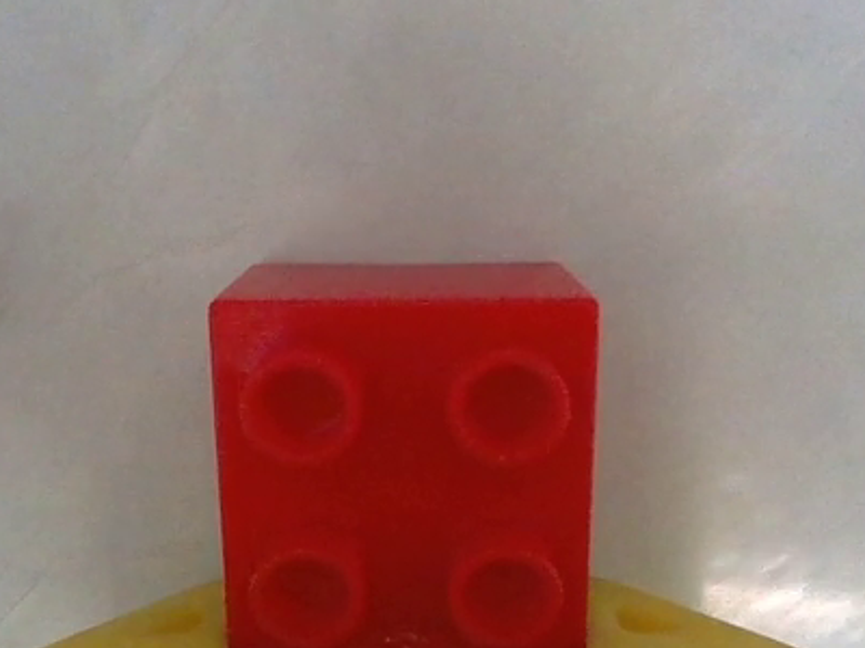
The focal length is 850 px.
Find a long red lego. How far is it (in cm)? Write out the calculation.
Location: (405, 409)
Endpoints: (225, 544), (587, 544)
Size in the image = 587 − 225 = 362 px
Actual size ≈ 3.0 cm
Depth = focal length × actual size ÷ size in the image = 850 × 3.0 ÷ 362 = 7.0 cm
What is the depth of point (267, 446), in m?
0.066
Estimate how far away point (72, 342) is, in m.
0.090
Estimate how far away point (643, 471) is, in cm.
9.0
